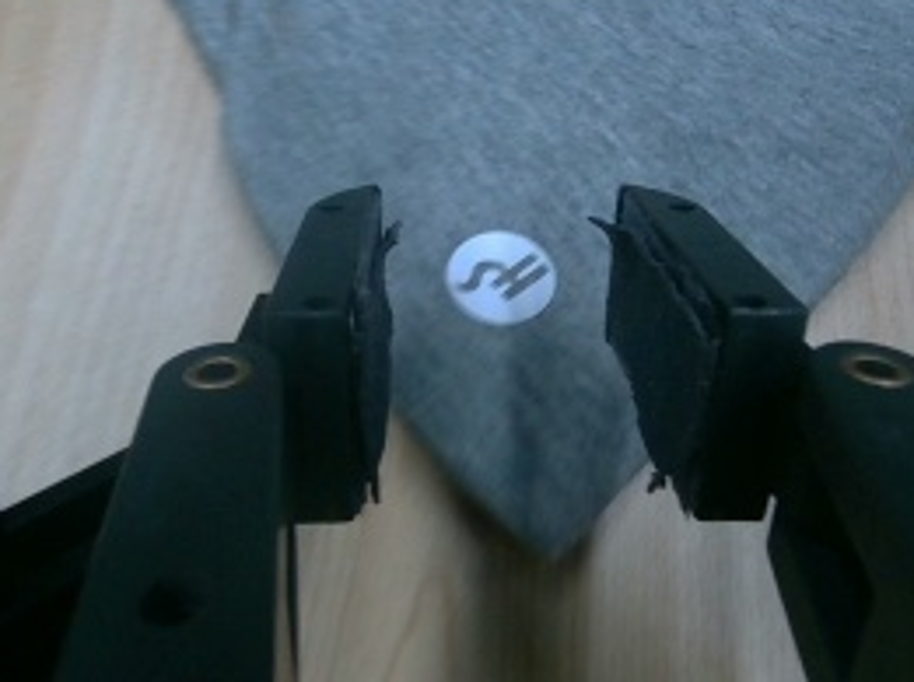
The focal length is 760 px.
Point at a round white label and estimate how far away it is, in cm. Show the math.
Location: (502, 274)
Endpoints: (446, 278), (555, 278)
Apparent size = 555 - 446 = 109 px
Actual size ≈ 1.8 cm
Distance from the camera = focal length * actual size / apparent size = 760 * 1.8 / 109 = 12.6 cm
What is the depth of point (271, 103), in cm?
14.1
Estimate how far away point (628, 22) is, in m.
0.150
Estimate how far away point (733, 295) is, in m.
0.075
